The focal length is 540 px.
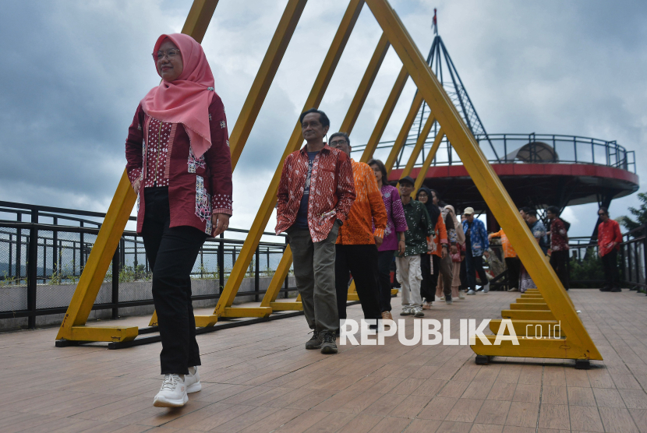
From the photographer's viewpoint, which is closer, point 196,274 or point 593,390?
point 593,390

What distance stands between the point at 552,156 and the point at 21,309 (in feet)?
62.4

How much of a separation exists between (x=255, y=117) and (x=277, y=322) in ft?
8.19

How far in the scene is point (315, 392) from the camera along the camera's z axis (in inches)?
115

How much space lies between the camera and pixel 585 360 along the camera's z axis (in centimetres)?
347

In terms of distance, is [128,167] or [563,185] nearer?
[128,167]

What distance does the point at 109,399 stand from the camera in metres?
2.82

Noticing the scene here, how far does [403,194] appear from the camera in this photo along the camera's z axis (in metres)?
7.85

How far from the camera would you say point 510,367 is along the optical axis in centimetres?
356

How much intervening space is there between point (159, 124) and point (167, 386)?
1390 mm

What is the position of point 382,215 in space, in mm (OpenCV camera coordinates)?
(567, -11, 5211)

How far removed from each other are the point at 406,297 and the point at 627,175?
1905 centimetres

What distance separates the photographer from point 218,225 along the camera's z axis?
293 cm

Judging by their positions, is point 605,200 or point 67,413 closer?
point 67,413

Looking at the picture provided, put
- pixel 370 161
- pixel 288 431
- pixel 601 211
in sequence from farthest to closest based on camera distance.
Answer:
pixel 601 211
pixel 370 161
pixel 288 431

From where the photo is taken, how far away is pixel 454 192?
23.5 m

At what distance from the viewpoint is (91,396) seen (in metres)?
2.89

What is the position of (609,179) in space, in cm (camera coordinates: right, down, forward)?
(1152, -149, 2183)

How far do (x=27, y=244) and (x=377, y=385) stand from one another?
5216mm

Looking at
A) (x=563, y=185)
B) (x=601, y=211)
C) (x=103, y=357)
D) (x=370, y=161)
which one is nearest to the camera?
(x=103, y=357)

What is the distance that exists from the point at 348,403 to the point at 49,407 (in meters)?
1.48

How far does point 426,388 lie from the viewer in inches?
117

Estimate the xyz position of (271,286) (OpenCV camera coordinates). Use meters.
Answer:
(-0.71, 0.97, 7.46)
